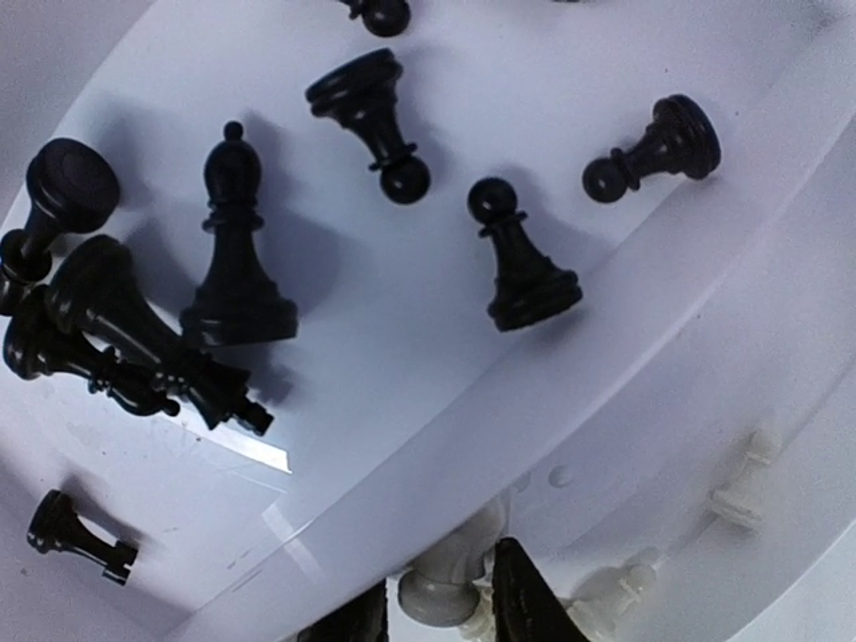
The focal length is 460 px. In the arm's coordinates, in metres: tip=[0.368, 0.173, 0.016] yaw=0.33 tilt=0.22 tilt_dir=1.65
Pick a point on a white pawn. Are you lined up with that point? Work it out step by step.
White pawn: at (736, 502)
Going straight down, the gripper lands at: (442, 560)
Error right in the picture ~ 0.073 m
Error up in the picture ~ 0.009 m
Picture right, in the arm's axes = (cos(yaw), sin(yaw)) = (cos(0.33), sin(0.33)) = (0.946, 0.324)
Picture up, in the arm's axes = (-sin(yaw), cos(yaw)) = (-0.324, 0.946)
Move = error right * picture right + error up * picture up = 0.073 * (0.946, 0.324) + 0.009 * (-0.324, 0.946) = (0.066, 0.032) m
New position = tip + move = (0.368, 0.173) + (0.066, 0.032) = (0.434, 0.205) m
Length of the move = sqrt(0.066**2 + 0.032**2) = 0.073 m
Lined up (within 0.02 m)? 0.073 >= 0.02, so no
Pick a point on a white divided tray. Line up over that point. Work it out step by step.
White divided tray: at (712, 324)
Going straight down, the gripper lands at: (442, 560)
Error right in the picture ~ 0.059 m
Error up in the picture ~ 0.053 m
Picture right, in the arm's axes = (cos(yaw), sin(yaw)) = (cos(0.33), sin(0.33)) = (0.946, 0.324)
Picture up, in the arm's axes = (-sin(yaw), cos(yaw)) = (-0.324, 0.946)
Move = error right * picture right + error up * picture up = 0.059 * (0.946, 0.324) + 0.053 * (-0.324, 0.946) = (0.039, 0.069) m
New position = tip + move = (0.368, 0.173) + (0.039, 0.069) = (0.407, 0.242) m
Length of the move = sqrt(0.039**2 + 0.069**2) = 0.079 m
Already lined up (within 0.02 m)? 0.079 >= 0.02, so no
